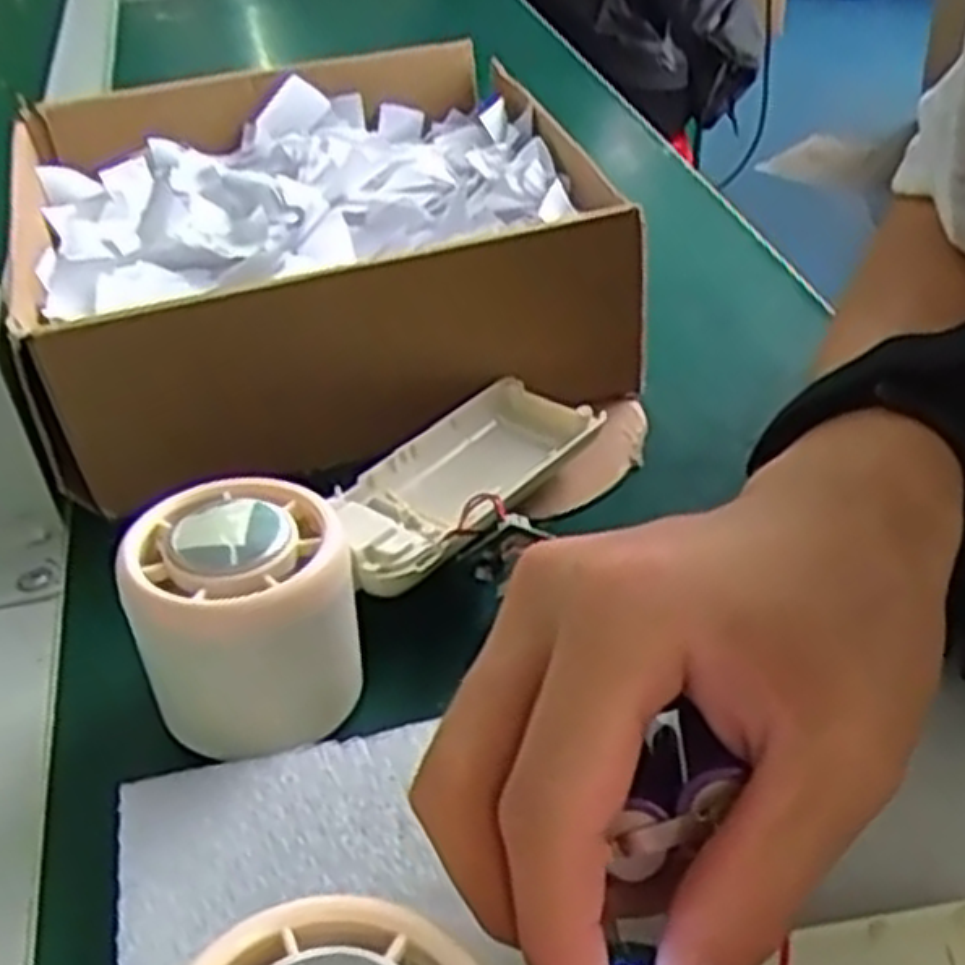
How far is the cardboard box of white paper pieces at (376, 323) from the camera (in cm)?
44.5
